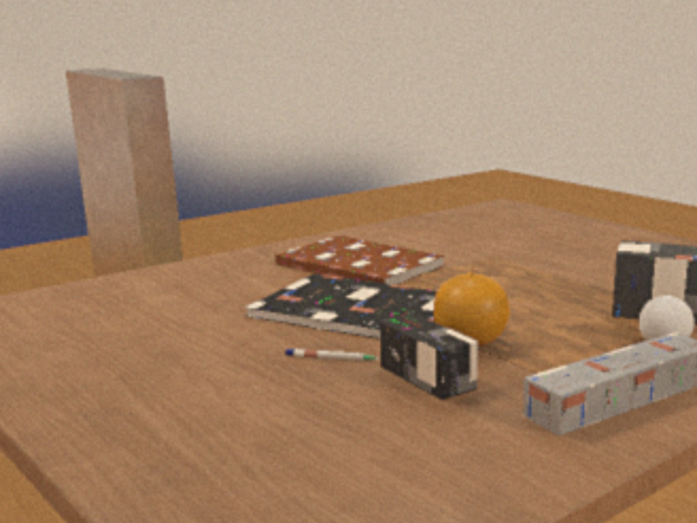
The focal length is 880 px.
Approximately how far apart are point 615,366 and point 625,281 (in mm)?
243

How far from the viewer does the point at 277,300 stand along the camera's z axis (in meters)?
1.06

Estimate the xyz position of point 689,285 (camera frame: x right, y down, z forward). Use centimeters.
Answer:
(38.5, 2.6, 95.7)

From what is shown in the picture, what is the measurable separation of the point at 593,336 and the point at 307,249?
477 mm

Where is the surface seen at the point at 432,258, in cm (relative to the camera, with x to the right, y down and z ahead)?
(11.7, -0.4, 121.3)

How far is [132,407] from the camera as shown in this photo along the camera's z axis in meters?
0.82

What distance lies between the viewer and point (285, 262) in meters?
1.24

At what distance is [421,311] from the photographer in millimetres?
1009

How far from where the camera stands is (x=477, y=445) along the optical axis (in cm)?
71.5

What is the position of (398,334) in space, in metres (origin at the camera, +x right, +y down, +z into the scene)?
(0.048, 0.071, 0.846)

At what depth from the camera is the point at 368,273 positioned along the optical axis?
1153mm

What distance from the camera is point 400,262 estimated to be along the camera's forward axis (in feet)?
3.93

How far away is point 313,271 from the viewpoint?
3.971 ft

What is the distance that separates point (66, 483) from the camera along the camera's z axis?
2.266 ft
